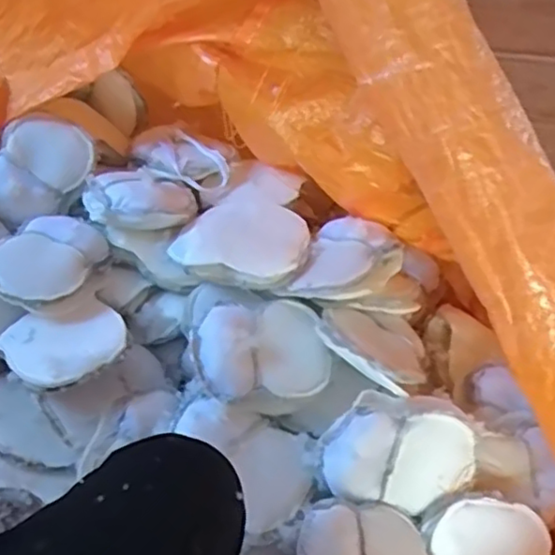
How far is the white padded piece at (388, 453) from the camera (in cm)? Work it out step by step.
Endpoints: (320, 455), (475, 455)
Physical size: about 18.6 cm
Apparent size = 475 - 320 = 155 px
Focal length: about 660 px
Depth = focal length * physical size / apparent size = 660 * 18.6 / 155 = 79.2 cm
